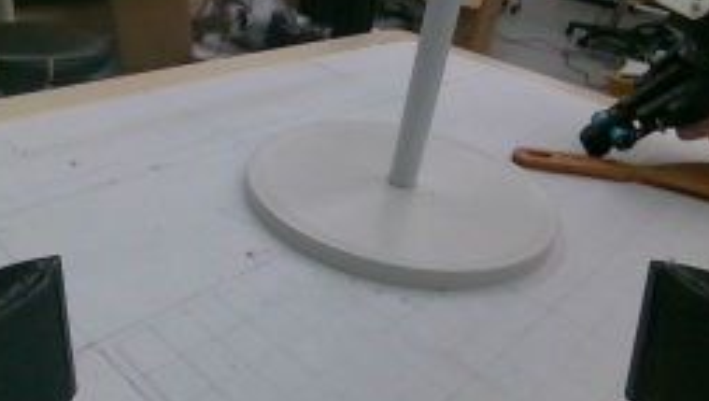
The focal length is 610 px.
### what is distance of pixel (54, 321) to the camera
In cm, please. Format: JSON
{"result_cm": 8.0}

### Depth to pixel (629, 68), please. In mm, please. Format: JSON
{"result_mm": 3029}

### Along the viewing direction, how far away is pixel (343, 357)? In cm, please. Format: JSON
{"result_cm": 28.0}

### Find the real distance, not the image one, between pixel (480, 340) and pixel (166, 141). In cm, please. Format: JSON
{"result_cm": 27.4}

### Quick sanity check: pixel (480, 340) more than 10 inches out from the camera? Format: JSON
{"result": true}

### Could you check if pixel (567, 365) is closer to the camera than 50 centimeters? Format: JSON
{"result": true}

